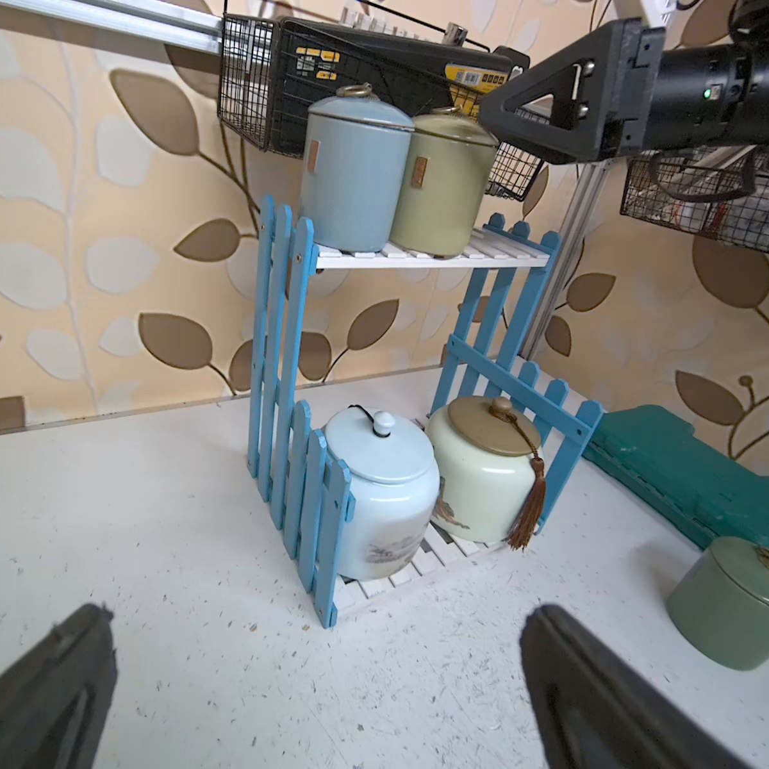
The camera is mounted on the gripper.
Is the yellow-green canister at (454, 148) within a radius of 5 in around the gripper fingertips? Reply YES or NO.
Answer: NO
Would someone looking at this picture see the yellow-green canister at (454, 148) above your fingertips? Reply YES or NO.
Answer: YES
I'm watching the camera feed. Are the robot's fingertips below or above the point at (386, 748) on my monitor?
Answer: above
